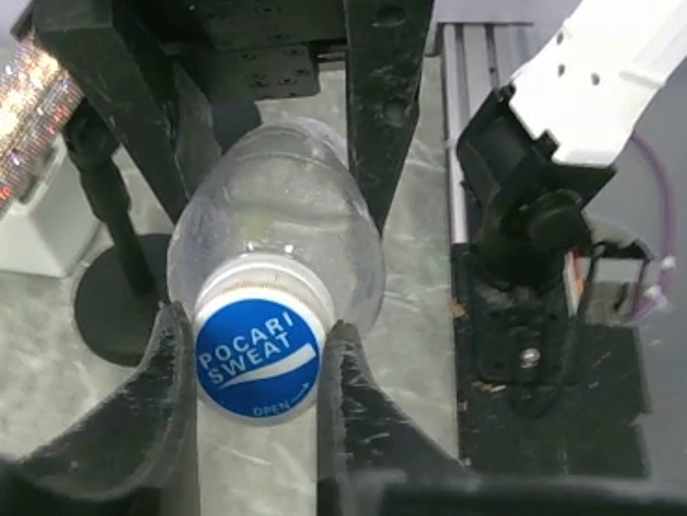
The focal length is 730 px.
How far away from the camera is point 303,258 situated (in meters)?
0.161

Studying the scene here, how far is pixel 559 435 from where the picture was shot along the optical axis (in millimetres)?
474

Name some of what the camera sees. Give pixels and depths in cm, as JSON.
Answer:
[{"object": "blue-topped cap", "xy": [257, 351], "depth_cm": 12.1}]

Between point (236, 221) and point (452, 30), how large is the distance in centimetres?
60.4

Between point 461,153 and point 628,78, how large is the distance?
4.55 inches

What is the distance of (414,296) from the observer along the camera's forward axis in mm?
539

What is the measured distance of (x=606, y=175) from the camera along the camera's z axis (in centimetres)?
43.6

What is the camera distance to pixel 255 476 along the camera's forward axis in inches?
2.85

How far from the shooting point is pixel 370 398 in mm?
101

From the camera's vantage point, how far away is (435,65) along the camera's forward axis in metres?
0.699

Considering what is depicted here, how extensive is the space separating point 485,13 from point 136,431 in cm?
70.1

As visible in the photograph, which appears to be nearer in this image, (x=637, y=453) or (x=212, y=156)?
(x=212, y=156)

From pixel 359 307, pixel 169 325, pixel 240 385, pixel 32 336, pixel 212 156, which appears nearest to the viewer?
pixel 240 385

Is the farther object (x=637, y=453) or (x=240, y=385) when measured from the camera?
(x=637, y=453)

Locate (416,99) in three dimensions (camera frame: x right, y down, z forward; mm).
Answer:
(20, -43, 198)

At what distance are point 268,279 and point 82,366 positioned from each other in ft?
1.325

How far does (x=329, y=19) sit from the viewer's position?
0.630 feet

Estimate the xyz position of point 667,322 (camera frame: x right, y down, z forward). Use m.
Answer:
(0.229, 0.045, 0.526)
